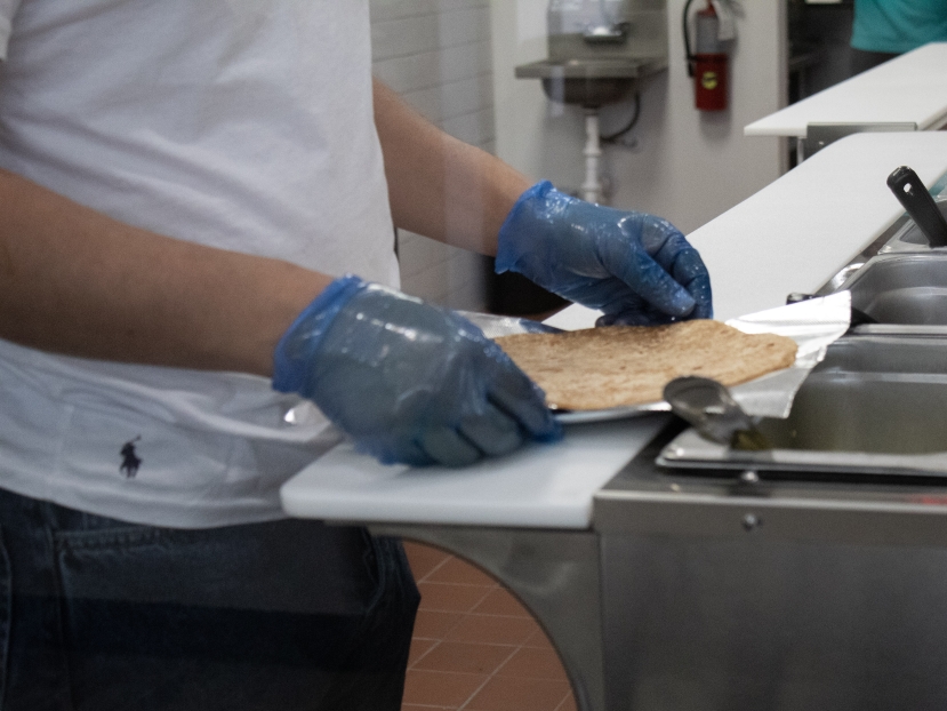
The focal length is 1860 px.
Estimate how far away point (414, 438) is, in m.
0.998
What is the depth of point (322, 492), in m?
1.006
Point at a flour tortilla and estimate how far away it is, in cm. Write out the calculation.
Pixel: (642, 359)
Opposite edges: (521, 368), (795, 350)
Span in the image = sqrt((795 - 521)^2 + (368 - 350)^2) = 275 px
Physical span ≈ 16.8 cm
Distance = focal length * physical span / span in the image = 1860 * 16.8 / 275 = 113.6 cm
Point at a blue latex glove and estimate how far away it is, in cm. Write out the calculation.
Pixel: (408, 378)
Opposite edges: (287, 330), (556, 438)
Span in the image = sqrt((556 - 287)^2 + (438 - 330)^2) = 290 px
Physical span ≈ 15.5 cm
Distance = focal length * physical span / span in the image = 1860 * 15.5 / 290 = 99.4 cm
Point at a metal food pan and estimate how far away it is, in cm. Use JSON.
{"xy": [875, 412], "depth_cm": 114.7}
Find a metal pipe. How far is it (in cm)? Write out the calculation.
Pixel: (592, 158)
Opposite edges: (591, 202), (593, 109)
Span in the image = sqrt((593 - 591)^2 + (202 - 109)^2) = 93 px
Physical span ≈ 20.7 cm
Distance = focal length * physical span / span in the image = 1860 * 20.7 / 93 = 414.0 cm
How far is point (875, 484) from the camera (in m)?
0.955
